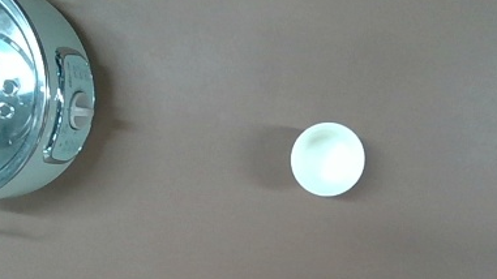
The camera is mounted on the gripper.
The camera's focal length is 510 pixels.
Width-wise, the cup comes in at 0.078 m.
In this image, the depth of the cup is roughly 0.554 m.
